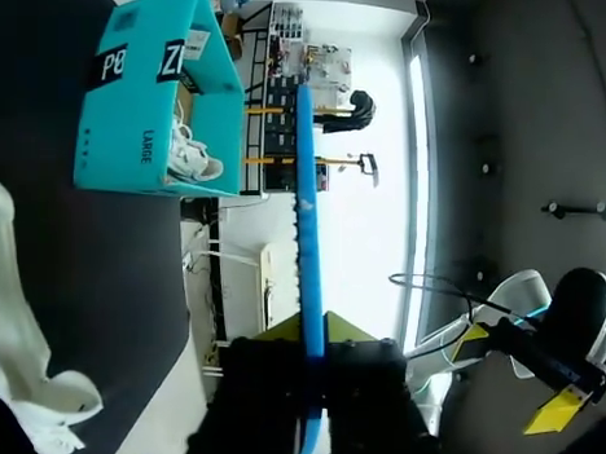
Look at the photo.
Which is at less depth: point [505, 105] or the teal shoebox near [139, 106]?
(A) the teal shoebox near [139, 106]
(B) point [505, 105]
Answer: A
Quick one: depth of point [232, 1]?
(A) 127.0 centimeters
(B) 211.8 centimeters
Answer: B
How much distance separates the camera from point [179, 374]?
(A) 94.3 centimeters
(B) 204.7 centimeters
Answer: B
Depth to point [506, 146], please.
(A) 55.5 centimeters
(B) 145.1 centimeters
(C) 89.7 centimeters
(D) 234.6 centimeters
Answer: D
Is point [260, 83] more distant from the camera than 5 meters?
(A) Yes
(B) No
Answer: B
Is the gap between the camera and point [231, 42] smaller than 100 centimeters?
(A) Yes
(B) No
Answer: B
